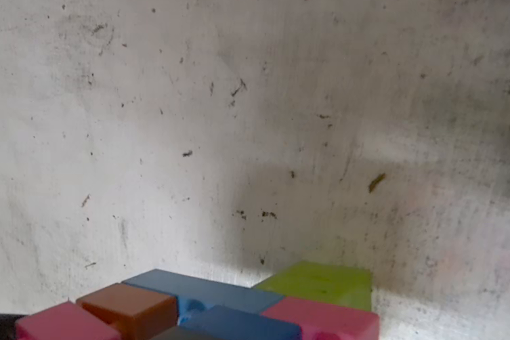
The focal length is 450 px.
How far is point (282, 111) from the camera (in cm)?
18.1
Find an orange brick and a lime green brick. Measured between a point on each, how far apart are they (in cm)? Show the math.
Orange brick: at (125, 306), depth ~ 16.0 cm
Lime green brick: at (318, 286), depth ~ 17.0 cm
Difference in the image plane ~ 7.0 cm
Depth difference = 17.0 - 16.0 = 1.0 cm
Distance = sqrt(difference in the image plane**2 + depth difference**2) = sqrt(7.0**2 + 1.0**2) = 7.1 cm
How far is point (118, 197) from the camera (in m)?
0.244
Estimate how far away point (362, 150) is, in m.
0.166
